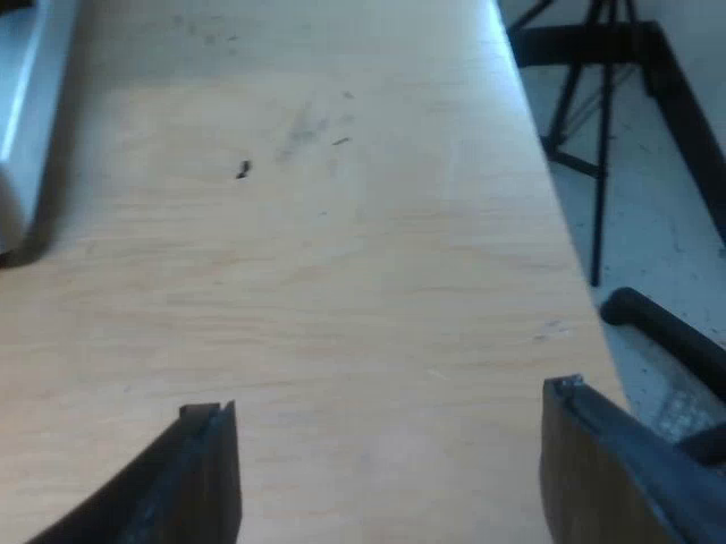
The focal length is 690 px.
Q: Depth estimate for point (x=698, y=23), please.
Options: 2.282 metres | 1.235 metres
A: 1.235 metres
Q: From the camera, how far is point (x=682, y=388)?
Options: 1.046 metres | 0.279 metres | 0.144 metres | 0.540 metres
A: 1.046 metres
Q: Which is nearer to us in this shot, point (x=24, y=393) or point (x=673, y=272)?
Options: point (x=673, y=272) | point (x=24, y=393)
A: point (x=24, y=393)
